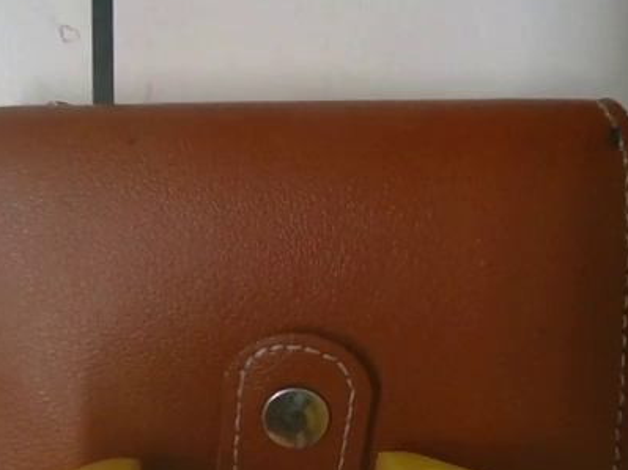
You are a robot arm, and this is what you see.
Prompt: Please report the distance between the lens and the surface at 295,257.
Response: 89 millimetres

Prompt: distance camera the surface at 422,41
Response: 116 millimetres

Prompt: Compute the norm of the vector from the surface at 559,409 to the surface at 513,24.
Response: 68 millimetres

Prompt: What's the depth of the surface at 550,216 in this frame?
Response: 92 millimetres

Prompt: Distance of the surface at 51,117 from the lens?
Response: 91 millimetres

